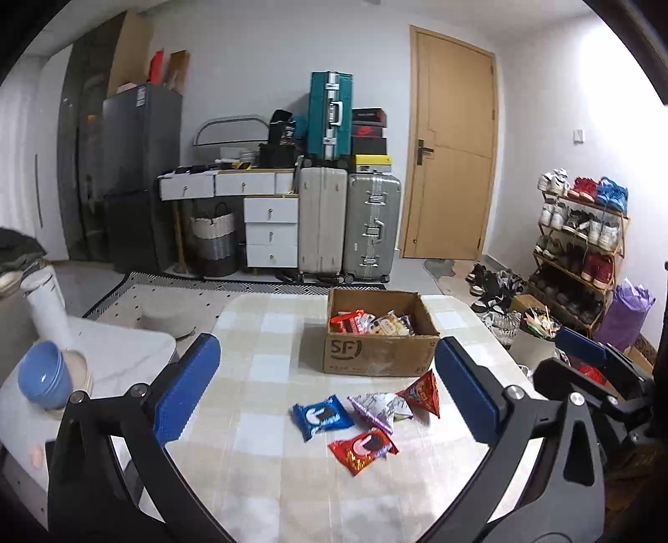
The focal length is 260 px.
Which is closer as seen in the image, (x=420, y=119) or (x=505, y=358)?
(x=505, y=358)

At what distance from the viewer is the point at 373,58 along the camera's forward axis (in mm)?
1619

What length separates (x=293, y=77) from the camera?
165.5cm

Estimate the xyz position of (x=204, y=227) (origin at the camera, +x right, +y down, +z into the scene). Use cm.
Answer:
(-82.6, -22.8, 159.1)

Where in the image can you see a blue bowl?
(40, 378)

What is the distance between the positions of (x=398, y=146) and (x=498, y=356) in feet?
6.186

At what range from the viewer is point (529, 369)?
0.809 metres

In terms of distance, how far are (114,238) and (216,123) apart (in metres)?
1.262

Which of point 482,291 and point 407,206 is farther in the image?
point 407,206

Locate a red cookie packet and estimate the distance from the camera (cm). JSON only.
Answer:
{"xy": [362, 448], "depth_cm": 29.6}

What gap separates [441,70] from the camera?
165.8 centimetres

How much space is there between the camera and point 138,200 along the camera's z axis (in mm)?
1453

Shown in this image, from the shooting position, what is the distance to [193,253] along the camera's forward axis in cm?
182.7

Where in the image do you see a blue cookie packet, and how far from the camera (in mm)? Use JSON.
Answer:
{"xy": [322, 417], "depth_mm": 344}

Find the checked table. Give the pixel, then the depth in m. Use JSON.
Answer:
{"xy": [259, 455], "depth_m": 0.290}

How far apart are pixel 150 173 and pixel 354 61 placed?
180.2 centimetres

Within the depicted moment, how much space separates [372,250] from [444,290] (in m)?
0.628

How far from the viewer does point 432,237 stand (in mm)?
2272

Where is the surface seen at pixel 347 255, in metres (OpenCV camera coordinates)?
(0.139, -0.042, 1.743)

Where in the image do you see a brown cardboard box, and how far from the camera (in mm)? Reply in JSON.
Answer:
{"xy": [378, 359], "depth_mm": 436}

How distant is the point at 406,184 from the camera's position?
2.072m

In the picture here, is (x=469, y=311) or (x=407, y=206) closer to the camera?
(x=469, y=311)

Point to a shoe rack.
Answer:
[580, 247]
